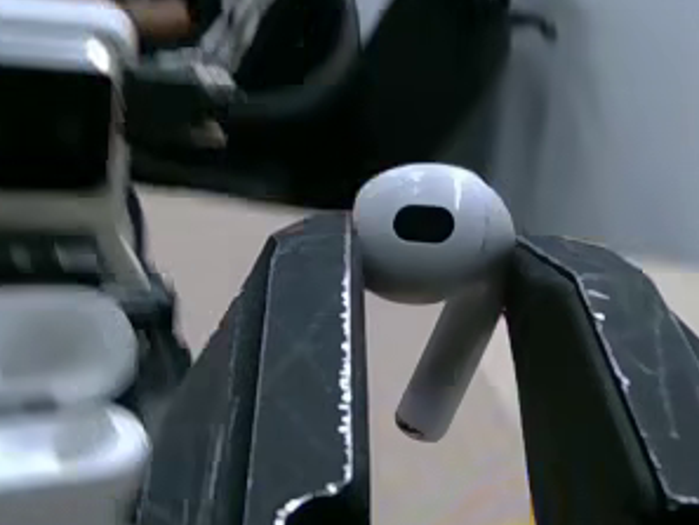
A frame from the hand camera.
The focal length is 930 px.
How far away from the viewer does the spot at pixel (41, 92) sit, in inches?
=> 8.3
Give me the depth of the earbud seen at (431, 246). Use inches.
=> 3.8
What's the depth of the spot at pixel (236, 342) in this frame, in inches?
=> 2.8
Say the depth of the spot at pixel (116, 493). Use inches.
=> 5.9
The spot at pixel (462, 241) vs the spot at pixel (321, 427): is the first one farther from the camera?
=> Yep
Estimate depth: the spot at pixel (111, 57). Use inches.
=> 8.4
